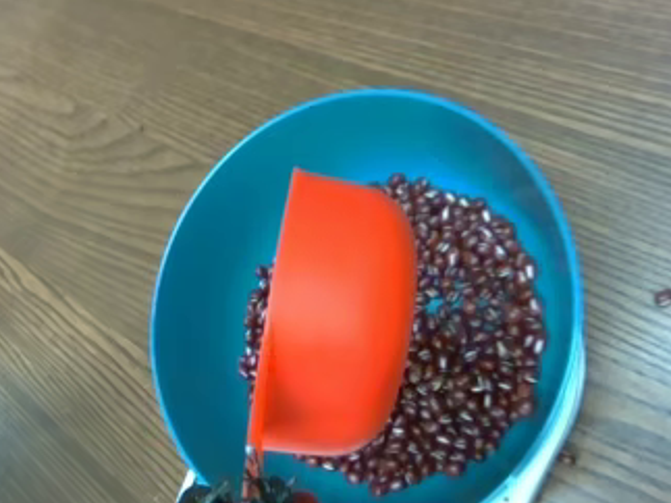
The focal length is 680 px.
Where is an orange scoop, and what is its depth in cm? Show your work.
Location: (343, 269)
Opposite edges: (317, 454), (359, 185)
Apparent span = √((359 − 317)² + (454 − 185)²) = 272 px
Actual span ≈ 5.7 cm
Depth = focal length × actual span / apparent span = 680 × 5.7 / 272 = 14.2 cm
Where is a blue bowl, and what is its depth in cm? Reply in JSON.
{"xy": [356, 136], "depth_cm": 27.8}
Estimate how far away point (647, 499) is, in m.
0.270
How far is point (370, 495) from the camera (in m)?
0.273
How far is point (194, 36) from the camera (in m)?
0.452
